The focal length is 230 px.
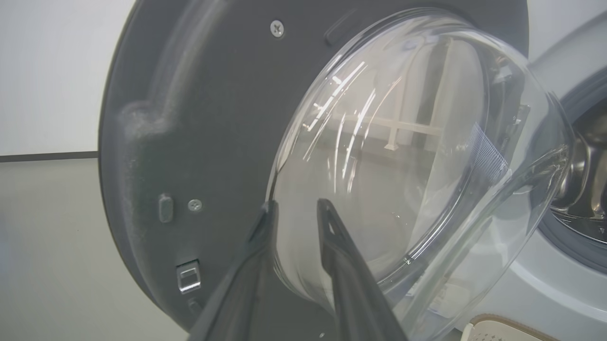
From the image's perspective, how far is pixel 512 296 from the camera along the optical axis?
423 mm

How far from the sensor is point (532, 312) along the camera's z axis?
0.40 m

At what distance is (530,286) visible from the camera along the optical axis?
1.302 feet

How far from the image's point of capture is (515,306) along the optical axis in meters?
0.42

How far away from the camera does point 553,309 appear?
37.4 centimetres

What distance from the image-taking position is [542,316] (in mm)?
389
